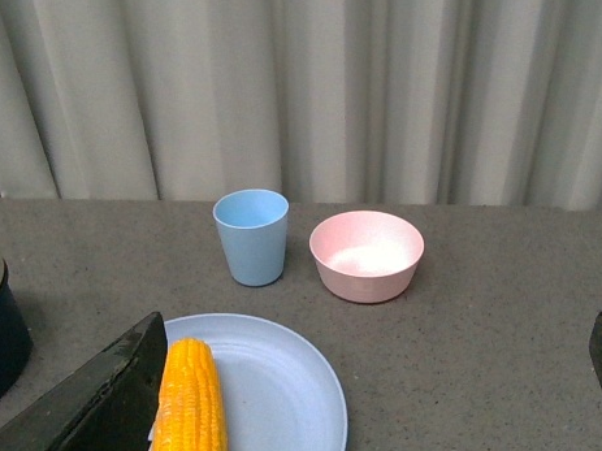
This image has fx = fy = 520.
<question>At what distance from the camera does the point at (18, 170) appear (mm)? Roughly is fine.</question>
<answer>714 millimetres</answer>
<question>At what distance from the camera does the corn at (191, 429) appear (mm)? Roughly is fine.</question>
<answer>353 millimetres</answer>
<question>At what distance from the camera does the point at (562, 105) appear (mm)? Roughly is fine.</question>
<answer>644 millimetres</answer>
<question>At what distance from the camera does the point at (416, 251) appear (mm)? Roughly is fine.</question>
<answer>538 millimetres</answer>
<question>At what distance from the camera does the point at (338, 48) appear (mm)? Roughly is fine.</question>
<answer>599 millimetres</answer>
